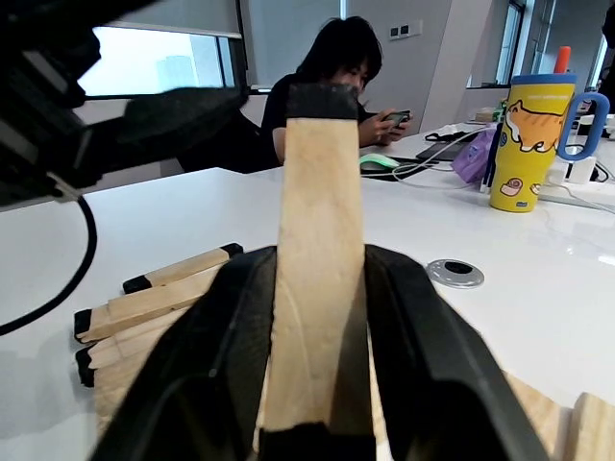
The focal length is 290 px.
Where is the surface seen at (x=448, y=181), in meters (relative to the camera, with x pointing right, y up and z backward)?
(0.318, 0.146, -0.683)

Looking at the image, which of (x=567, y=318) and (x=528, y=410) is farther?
(x=567, y=318)

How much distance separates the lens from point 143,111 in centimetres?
11.1

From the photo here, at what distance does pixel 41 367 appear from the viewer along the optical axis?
0.737ft

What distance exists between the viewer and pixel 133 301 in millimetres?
267

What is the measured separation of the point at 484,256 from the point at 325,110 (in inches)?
13.06

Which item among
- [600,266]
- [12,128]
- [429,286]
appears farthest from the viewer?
[600,266]

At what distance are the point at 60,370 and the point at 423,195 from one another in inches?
23.52

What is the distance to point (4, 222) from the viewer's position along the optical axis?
1.645 ft

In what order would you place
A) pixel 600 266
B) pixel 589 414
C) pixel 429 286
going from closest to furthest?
1. pixel 429 286
2. pixel 589 414
3. pixel 600 266

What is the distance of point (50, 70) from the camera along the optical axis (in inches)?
4.06

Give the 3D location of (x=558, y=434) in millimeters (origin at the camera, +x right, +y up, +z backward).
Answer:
(140, -108, -162)

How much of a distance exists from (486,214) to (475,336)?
1.680 ft

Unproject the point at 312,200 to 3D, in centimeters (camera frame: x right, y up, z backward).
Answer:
(0.0, 1.5, -9.9)

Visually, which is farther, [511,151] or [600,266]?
[511,151]

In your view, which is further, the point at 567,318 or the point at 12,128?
the point at 567,318

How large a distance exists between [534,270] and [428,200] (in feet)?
0.87

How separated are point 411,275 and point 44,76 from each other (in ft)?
0.46

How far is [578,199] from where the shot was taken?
516 millimetres

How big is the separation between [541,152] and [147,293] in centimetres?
56.9

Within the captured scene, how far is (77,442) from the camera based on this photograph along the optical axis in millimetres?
174

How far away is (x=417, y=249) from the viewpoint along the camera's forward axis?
0.39m

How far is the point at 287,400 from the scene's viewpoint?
0.08 metres
